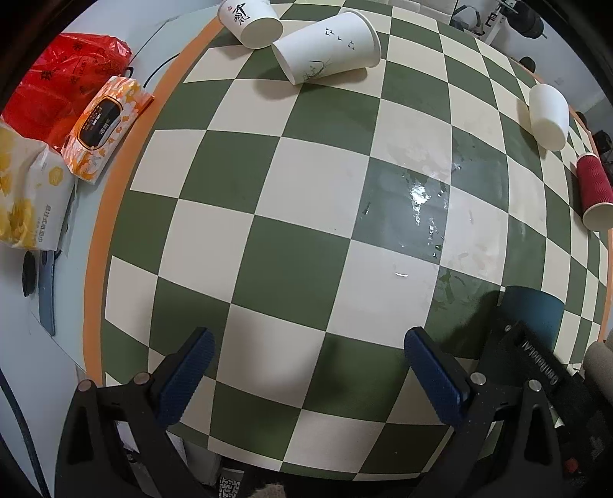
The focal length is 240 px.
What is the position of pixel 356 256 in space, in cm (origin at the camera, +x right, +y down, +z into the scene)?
(3.8, -0.3, 18.3)

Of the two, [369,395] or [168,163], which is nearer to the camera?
[369,395]

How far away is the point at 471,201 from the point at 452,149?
5.5 centimetres

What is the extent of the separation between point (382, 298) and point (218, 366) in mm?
153

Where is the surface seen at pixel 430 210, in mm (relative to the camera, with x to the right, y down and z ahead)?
(106, -43, 182)

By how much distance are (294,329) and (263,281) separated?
4.6 cm

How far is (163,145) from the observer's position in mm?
199

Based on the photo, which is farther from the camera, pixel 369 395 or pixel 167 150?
pixel 167 150

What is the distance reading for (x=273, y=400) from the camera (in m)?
0.179

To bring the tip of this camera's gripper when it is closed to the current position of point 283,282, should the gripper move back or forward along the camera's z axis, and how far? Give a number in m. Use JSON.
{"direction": "forward", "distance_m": 0.054}

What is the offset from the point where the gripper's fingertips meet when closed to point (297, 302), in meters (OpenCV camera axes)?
(-0.008, -0.002, 0.053)

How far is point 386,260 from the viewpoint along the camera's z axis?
0.181 m

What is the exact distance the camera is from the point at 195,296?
0.187 metres

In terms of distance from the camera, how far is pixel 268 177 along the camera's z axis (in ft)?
0.623

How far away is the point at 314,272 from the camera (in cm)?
18.4

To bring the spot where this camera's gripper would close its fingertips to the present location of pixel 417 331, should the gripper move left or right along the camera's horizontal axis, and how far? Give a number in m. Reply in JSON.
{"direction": "right", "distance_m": 0.053}

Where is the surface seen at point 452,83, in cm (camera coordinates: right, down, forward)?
(17.9, -21.9, 18.7)

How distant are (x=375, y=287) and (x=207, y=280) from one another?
0.459 feet

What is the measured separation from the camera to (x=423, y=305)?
7.00 inches

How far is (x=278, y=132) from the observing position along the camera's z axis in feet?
0.630

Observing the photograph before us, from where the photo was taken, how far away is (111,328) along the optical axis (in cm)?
19.1

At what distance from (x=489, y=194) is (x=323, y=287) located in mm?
192

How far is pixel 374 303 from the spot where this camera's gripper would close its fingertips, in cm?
7.3

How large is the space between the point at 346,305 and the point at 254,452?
0.182 m
